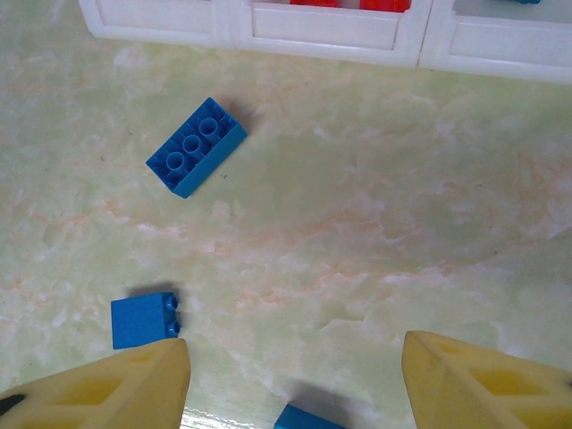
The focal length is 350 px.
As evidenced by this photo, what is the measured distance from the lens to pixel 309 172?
0.238 metres

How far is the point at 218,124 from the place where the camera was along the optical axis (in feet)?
0.775

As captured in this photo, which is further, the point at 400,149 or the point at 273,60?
the point at 273,60

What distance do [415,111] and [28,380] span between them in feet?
1.093

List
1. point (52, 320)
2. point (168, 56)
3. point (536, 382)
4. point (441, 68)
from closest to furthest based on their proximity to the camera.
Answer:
point (536, 382)
point (441, 68)
point (52, 320)
point (168, 56)

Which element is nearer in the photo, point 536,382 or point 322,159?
point 536,382

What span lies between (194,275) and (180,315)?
28 millimetres

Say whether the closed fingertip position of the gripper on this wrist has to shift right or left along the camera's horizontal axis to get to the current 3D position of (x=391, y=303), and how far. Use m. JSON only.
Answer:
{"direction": "right", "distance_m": 0.061}

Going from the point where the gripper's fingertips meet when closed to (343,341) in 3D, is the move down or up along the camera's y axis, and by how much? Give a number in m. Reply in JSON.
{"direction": "down", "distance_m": 0.041}

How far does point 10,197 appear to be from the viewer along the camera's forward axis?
286 mm

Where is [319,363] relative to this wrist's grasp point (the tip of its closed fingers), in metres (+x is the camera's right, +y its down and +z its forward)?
(0.017, 0.054, 0.120)

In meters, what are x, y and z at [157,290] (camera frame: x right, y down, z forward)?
(-0.092, 0.053, 0.244)

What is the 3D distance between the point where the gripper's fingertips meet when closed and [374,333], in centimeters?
13.2

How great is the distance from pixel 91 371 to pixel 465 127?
23.4 cm

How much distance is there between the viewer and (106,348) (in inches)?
9.56

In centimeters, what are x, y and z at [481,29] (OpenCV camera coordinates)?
(10.5, -10.1, 18.7)

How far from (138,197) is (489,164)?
0.244 metres

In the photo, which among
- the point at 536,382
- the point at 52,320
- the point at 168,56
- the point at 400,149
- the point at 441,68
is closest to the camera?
the point at 536,382

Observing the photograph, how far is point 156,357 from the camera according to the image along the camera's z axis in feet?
0.255

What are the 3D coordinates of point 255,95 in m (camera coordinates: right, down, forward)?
(-0.025, -0.089, 0.258)

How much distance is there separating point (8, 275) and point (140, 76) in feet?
0.624

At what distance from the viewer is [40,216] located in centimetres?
27.6

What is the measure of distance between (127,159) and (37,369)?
0.548ft

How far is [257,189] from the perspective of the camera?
0.798ft

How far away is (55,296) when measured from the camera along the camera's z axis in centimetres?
25.9

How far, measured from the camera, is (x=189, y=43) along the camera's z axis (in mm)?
245
